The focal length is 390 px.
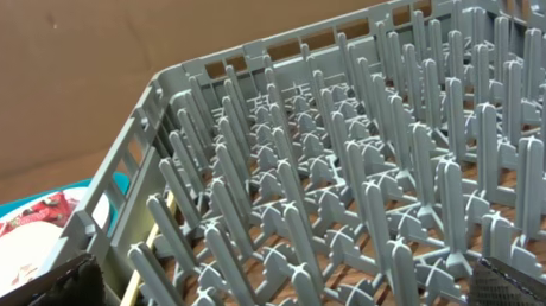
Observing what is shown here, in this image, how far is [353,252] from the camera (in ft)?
0.981

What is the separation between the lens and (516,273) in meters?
0.081

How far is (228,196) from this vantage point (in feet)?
0.994

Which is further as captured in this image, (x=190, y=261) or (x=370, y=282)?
(x=190, y=261)

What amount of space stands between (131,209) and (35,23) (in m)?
0.359

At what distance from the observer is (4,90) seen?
592mm

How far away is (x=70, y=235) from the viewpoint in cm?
28.7

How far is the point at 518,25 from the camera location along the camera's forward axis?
44.9 cm

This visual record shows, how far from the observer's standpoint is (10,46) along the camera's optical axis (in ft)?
1.829

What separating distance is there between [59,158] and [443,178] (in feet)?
2.062

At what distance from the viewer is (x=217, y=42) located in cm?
57.7

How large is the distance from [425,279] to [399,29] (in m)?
0.394

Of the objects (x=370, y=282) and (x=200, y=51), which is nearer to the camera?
(x=370, y=282)

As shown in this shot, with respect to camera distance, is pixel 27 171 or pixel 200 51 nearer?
pixel 200 51

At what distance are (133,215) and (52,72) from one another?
346mm

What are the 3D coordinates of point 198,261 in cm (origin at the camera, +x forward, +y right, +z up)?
(34.8, -6.5, -9.6)

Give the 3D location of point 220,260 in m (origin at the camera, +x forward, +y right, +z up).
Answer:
(0.262, -0.035, -0.072)
